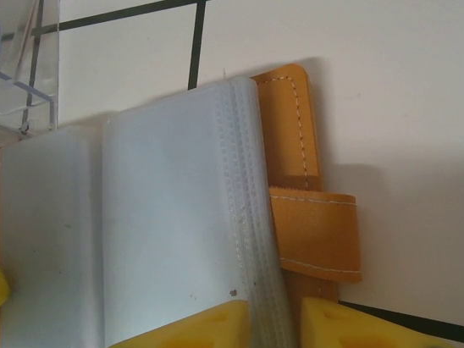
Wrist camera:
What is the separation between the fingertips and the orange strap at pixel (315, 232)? Approximately 1.1 inches.
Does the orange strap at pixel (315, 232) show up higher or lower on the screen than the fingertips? Higher.
